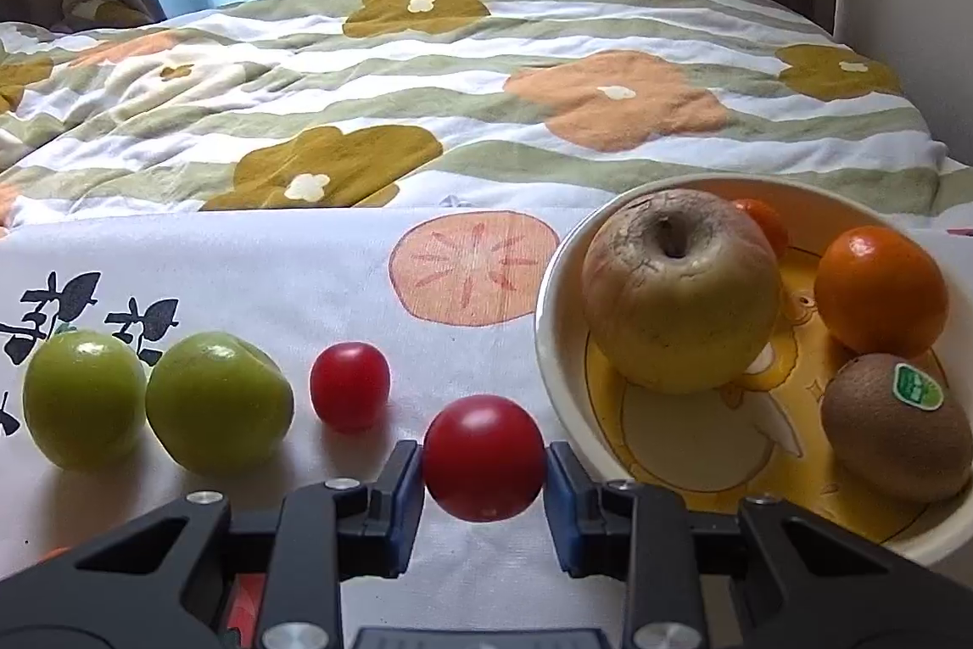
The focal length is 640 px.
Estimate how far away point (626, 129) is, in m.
0.74
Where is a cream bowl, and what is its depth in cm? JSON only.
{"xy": [561, 329], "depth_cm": 22.9}
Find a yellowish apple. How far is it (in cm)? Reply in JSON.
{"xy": [680, 287], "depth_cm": 19.4}
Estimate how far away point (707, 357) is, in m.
0.20
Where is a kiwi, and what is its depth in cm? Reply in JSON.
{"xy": [897, 429], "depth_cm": 17.4}
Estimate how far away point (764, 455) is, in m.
0.21
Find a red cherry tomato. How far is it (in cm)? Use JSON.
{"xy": [485, 456], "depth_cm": 13.0}
